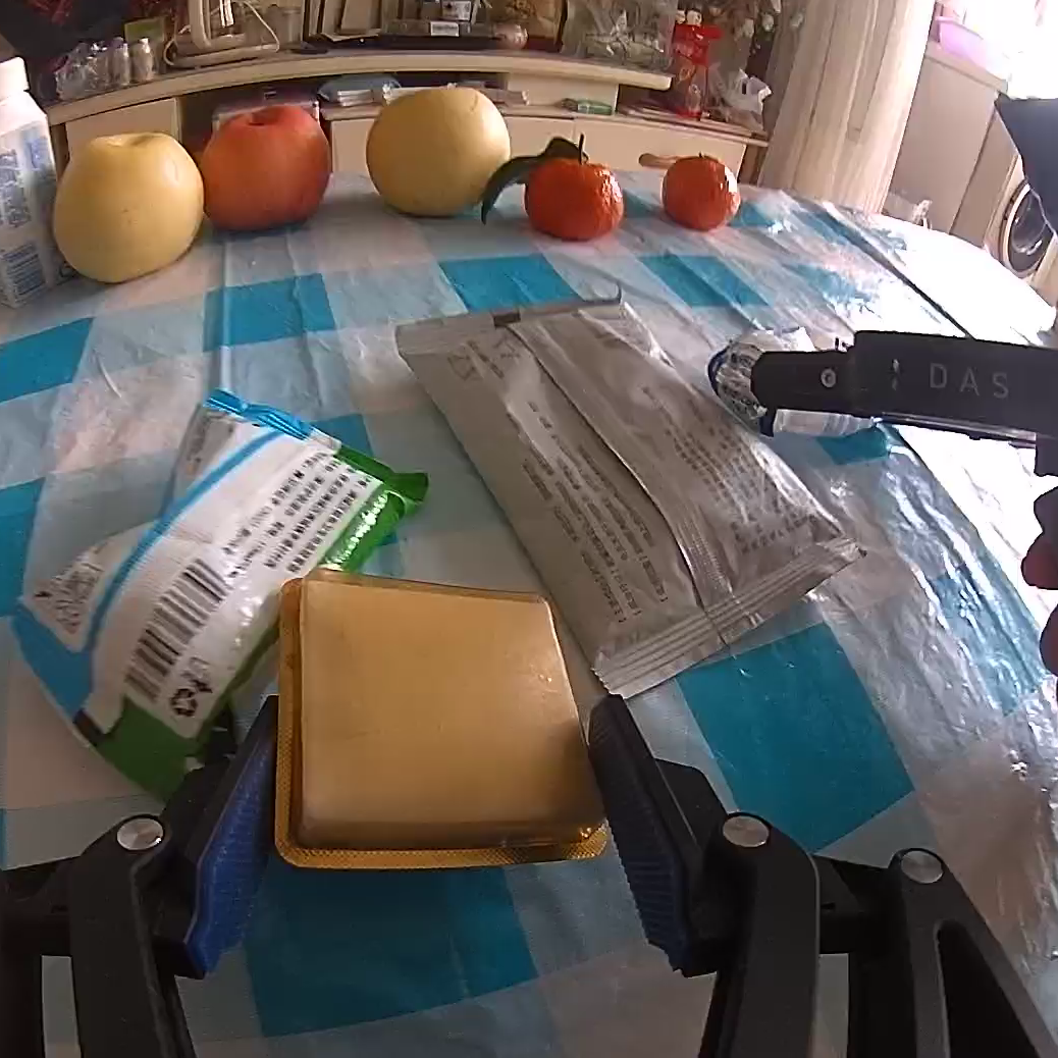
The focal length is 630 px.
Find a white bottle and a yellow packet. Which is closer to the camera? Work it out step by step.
White bottle: pixel (2, 138), depth ≈ 19.0 cm
Yellow packet: pixel (427, 717), depth ≈ 10.8 cm
Depths: 10.8 < 19.0
Closer to the camera: yellow packet
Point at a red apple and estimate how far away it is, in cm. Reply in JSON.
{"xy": [263, 165], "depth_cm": 26.9}
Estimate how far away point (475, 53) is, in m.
1.040
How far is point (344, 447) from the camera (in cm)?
17.8
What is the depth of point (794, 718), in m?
0.140
